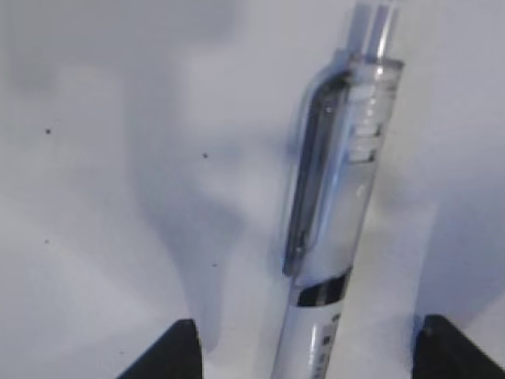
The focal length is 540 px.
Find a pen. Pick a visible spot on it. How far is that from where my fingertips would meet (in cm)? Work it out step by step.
Where the fingertips would meet: pixel (303, 332), depth ~ 12.1 cm
Pen: pixel (348, 113), depth ~ 10.1 cm
Ahead = object depth - fingertip depth = 10.1 - 12.1 = -2.0 cm
Right of the fingertips ~ 0.9 cm
Down from the fingertips ~ -4.5 cm
Straight-line distance = sqrt(ahead**2 + right**2 + down**2) = sqrt((-2.0)**2 + 0.9**2 + (-4.5)**2) = 5.0 cm
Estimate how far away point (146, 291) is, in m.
0.127
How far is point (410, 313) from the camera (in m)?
0.122
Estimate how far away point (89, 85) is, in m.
0.113
